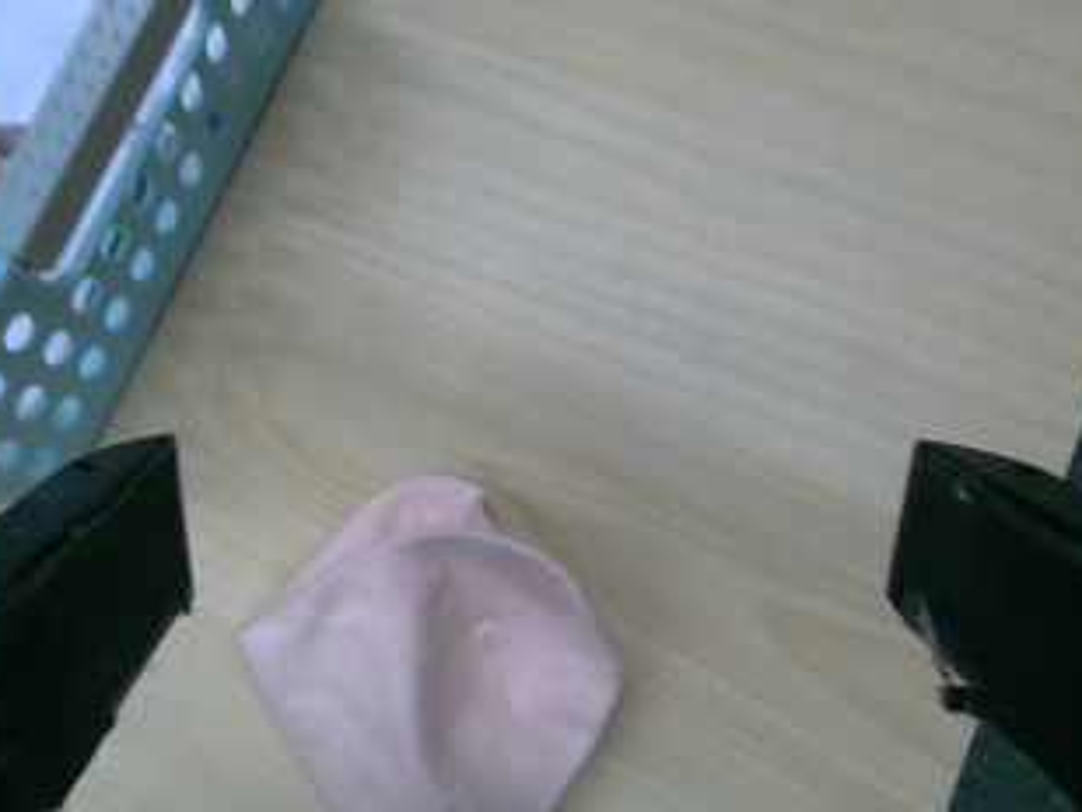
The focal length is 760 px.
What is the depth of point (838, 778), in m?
0.193
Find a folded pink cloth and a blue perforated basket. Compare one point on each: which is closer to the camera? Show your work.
Folded pink cloth: at (446, 691), depth: about 20.3 cm
Blue perforated basket: at (26, 330), depth: about 17.5 cm
Comparison: 17.5 < 20.3
Closer to the camera: blue perforated basket
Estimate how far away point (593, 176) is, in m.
0.225
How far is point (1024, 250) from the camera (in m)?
0.210
